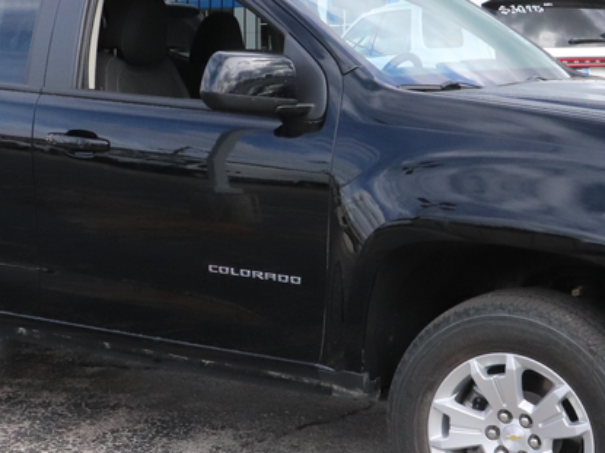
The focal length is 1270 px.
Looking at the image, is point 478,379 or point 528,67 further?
point 528,67

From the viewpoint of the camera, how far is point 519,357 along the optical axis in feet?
11.5

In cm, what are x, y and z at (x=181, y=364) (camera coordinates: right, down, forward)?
(-41, 47, 430)

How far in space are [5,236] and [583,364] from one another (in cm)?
219

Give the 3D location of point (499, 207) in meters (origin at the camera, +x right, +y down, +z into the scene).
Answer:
(0.54, -0.05, 3.49)

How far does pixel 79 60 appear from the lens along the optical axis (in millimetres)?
4475

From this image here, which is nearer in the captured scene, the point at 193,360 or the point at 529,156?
the point at 529,156

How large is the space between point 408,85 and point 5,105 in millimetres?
1547

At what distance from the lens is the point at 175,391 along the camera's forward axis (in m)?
5.48

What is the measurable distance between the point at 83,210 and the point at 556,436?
1.78 m

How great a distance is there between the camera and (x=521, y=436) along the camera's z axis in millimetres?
3559

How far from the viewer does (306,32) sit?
13.1ft

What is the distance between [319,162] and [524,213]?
69cm

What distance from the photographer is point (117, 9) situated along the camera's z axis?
4549 millimetres

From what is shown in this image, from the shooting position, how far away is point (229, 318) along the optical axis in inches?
161

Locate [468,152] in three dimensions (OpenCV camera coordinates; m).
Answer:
(0.47, -0.21, 3.59)

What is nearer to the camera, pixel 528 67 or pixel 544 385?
pixel 544 385

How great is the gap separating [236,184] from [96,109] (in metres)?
0.67

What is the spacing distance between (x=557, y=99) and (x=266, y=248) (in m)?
0.99

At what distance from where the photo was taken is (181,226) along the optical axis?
4.10m

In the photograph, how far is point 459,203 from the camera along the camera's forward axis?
11.7ft
